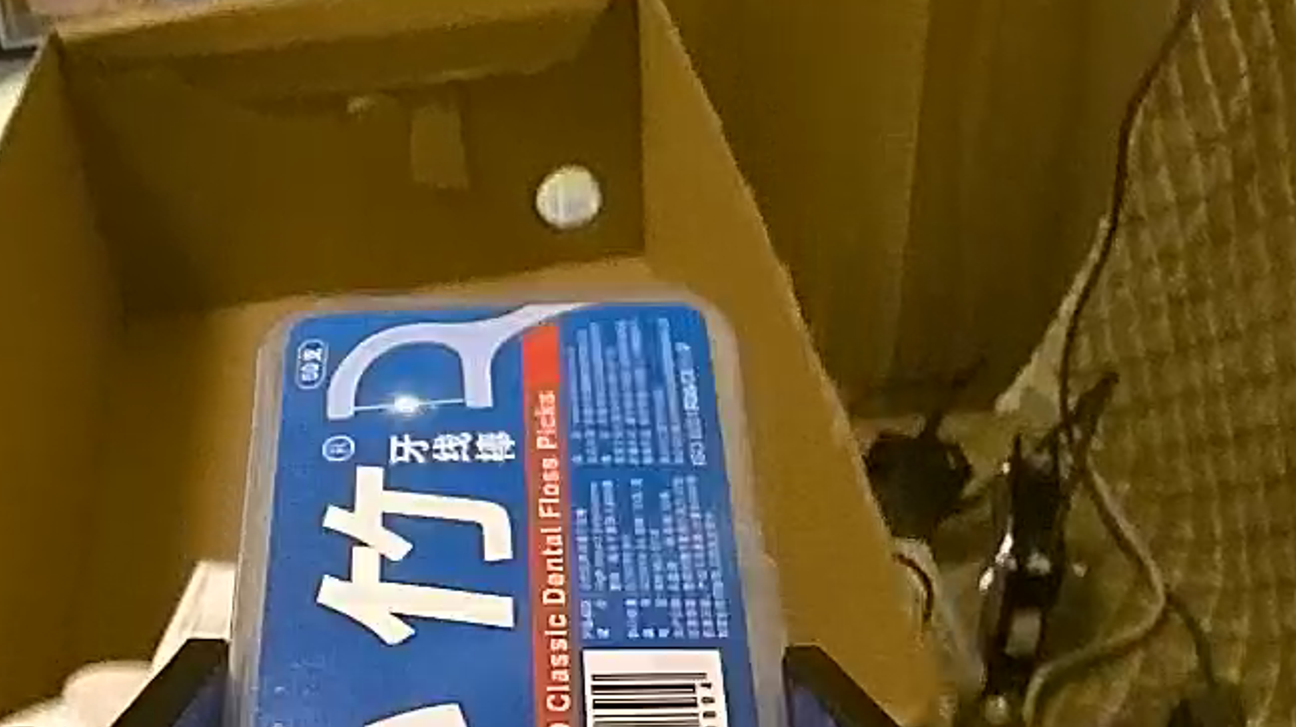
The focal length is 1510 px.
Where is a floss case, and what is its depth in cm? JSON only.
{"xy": [507, 637], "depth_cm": 13.0}
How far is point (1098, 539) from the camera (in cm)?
87.1
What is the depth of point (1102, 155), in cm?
100.9
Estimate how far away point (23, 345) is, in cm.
43.8
